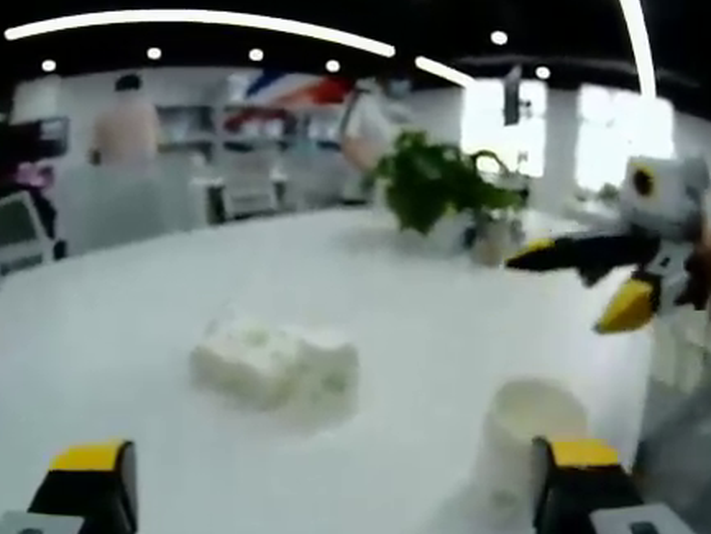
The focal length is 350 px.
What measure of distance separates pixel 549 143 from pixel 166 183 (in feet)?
18.327

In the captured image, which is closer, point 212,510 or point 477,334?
point 212,510

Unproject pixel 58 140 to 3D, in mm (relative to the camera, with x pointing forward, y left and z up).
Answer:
(1908, 2329, 1092)

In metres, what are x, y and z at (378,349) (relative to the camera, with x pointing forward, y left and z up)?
(0.447, -0.031, -0.106)

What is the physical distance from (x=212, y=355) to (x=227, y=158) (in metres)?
5.296

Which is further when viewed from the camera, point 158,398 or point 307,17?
point 307,17

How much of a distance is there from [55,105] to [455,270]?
5.227 metres

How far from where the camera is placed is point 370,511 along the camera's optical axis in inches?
8.56

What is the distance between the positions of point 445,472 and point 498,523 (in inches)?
2.70

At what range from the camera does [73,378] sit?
12.47 inches

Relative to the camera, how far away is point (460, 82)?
5.702m

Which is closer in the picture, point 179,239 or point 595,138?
point 179,239

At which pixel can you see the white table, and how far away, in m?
(174, 531), 0.175 m

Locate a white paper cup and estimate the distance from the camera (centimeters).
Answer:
(532, 428), 19.2 centimeters

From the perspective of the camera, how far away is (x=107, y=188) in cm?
85.7

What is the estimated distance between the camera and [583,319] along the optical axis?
0.548m

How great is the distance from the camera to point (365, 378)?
1.258ft

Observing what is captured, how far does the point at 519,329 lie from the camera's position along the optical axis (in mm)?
511

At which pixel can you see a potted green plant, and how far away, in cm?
[439, 178], 75.1 cm

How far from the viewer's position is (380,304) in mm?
577
